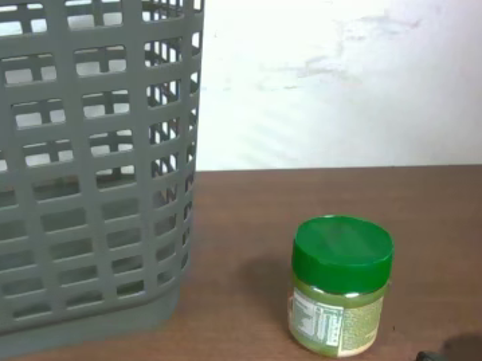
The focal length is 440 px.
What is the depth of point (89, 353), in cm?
33.2
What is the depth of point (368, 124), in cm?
58.3
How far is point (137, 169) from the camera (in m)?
0.262
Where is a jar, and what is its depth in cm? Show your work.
Location: (341, 246)
Opposite edges: (331, 356), (346, 216)
Size in pixels = sqrt((346 - 331)**2 + (356 - 216)**2) = 141 px
True size ~ 10.1 cm
Distance = focal length * true size / size in pixels = 440 * 10.1 / 141 = 31.5 cm
